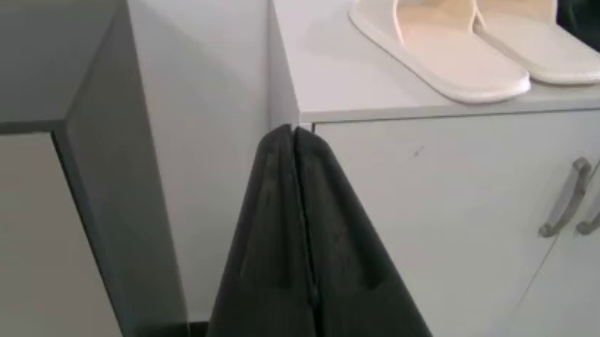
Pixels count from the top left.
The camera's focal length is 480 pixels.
Along the viewing direction, how far away is pixel (506, 30), in centimetres? Answer: 34.4 cm.
Along the viewing direction, how far away is pixel (153, 224), in centimetres? Answer: 51.0 cm.
Along the viewing direction, how far away is pixel (564, 52), in centimetres? Answer: 32.4 cm.
